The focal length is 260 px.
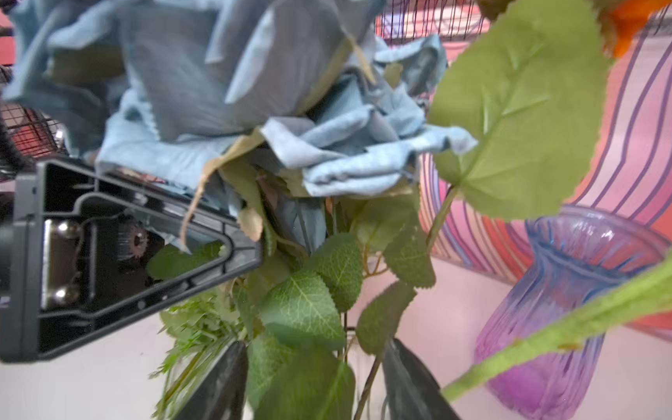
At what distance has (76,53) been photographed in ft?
0.187

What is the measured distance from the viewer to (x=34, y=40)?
0.056m

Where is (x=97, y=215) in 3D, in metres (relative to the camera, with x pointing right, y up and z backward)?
(-0.095, -0.002, -0.097)

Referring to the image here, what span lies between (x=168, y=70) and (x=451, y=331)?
473 mm

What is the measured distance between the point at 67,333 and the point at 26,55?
0.285 feet

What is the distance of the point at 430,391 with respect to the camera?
0.235 feet

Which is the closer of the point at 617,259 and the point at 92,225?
the point at 92,225

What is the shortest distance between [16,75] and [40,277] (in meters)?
0.063

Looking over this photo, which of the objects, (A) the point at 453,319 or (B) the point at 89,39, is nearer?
(B) the point at 89,39

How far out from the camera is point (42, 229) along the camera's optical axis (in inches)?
3.27

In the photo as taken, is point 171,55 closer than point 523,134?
Yes

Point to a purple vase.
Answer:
[531,378]

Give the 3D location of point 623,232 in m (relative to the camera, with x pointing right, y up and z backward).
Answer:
(0.265, -0.019, -0.268)

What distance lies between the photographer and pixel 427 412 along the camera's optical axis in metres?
0.068

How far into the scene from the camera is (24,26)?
5.7 cm

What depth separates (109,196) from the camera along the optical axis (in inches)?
3.55

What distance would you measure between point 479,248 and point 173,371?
0.568 m

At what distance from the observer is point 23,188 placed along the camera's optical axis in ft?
0.274
